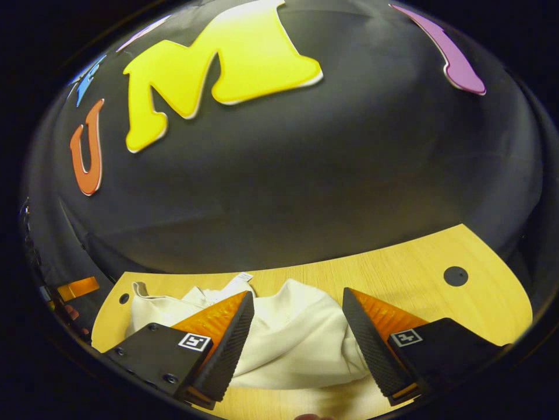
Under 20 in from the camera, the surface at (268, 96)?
yes

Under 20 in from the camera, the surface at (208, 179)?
yes

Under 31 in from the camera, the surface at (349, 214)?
yes

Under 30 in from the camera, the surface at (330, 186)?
yes

